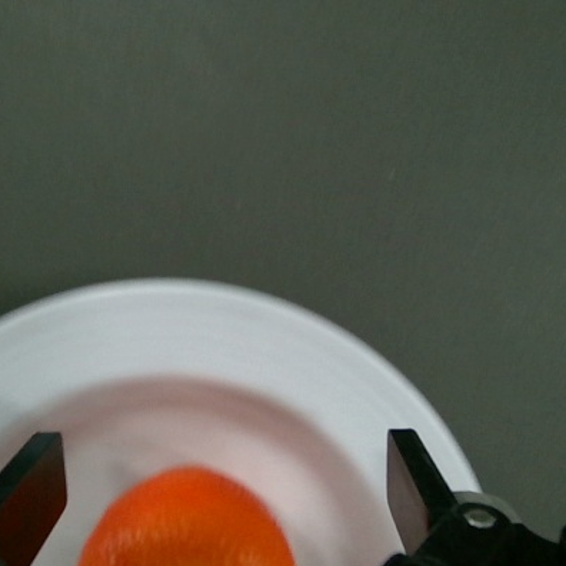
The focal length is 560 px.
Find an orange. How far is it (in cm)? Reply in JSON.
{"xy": [183, 533], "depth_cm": 14.6}
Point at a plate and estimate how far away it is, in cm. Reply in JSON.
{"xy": [160, 323], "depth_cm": 17.7}
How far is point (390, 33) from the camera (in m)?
0.215
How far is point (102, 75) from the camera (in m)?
0.211
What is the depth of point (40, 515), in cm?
13.5
